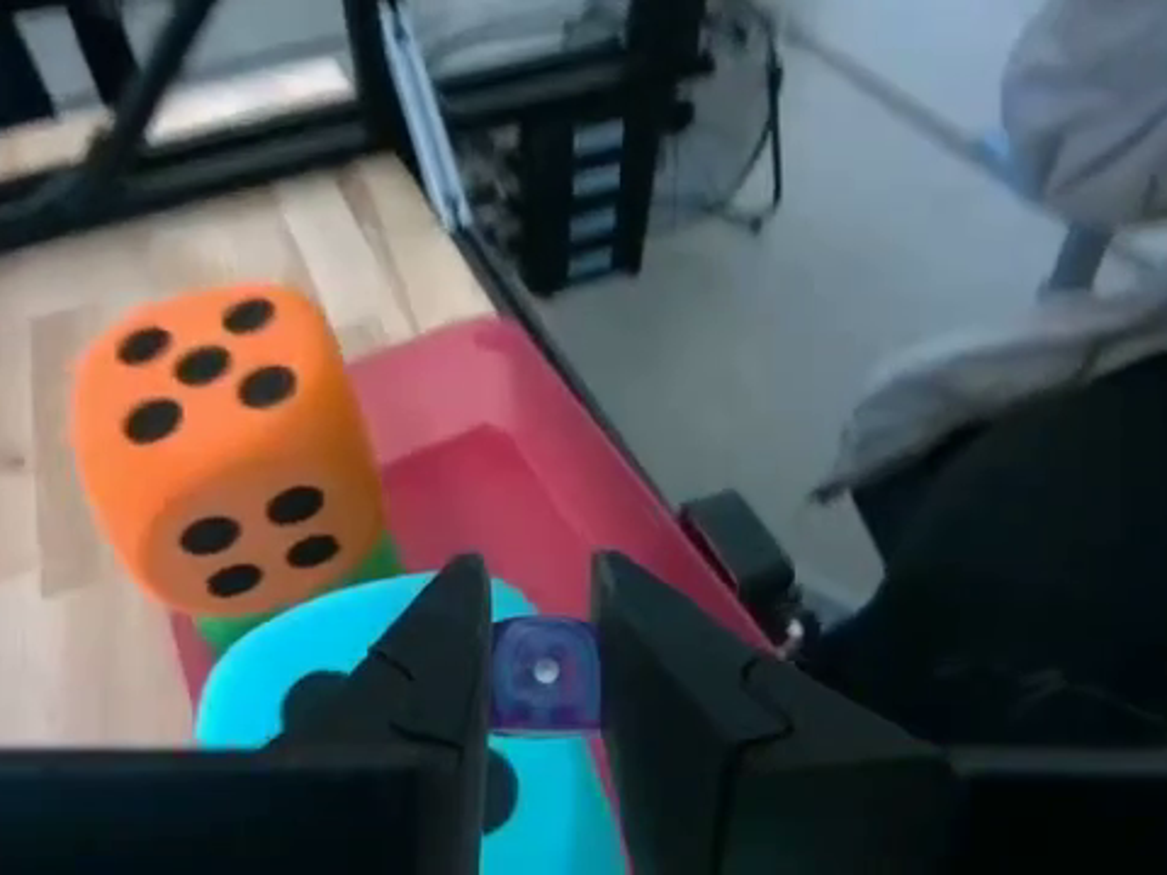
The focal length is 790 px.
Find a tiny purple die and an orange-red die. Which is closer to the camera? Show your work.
Tiny purple die: pixel (543, 645), depth ≈ 9.4 cm
Orange-red die: pixel (217, 436), depth ≈ 21.1 cm
Comparison: 9.4 < 21.1
Closer: tiny purple die
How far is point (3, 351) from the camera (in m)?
0.48
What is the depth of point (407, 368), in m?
0.38
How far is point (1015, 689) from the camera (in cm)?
43.8
